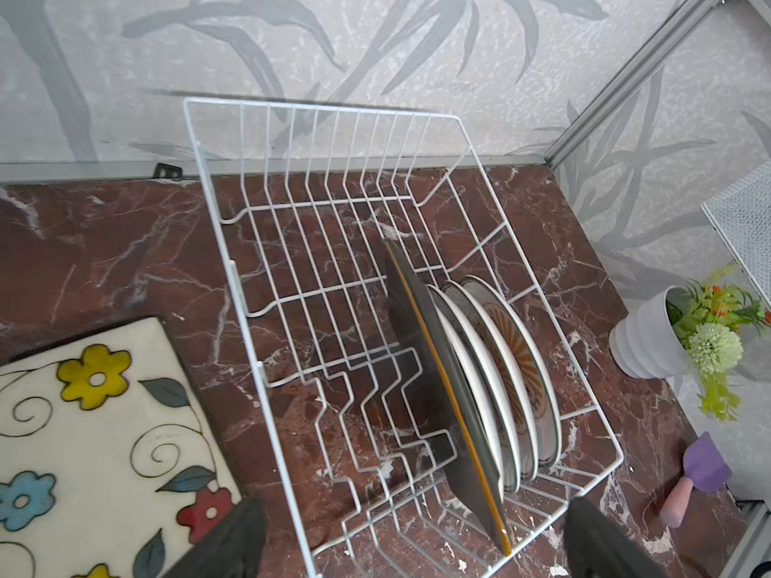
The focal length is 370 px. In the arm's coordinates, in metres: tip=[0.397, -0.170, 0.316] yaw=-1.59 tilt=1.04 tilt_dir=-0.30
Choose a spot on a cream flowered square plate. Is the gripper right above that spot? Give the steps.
Cream flowered square plate: pixel (60, 479)
Spot straight below the gripper: (267, 528)
Offset right in the picture ≈ -0.155 m
Offset up in the picture ≈ 0.031 m
Picture right, in the arm's axes = (cos(yaw), sin(yaw)) = (cos(-1.59), sin(-1.59)) = (-0.019, -1.000)
Picture up, in the arm's axes = (-sin(yaw), cos(yaw)) = (1.000, -0.019)
Move = offset right × picture right + offset up × picture up = -0.155 × (-0.019, -1.000) + 0.031 × (1.000, -0.019) = (0.034, 0.154) m
New position = tip + move = (0.397, -0.170) + (0.034, 0.154) = (0.431, -0.016) m
Distance to move = √(0.034² + 0.154²) = 0.158 m
Lined up (within 0.02 m)? 0.158 ≥ 0.02, so no
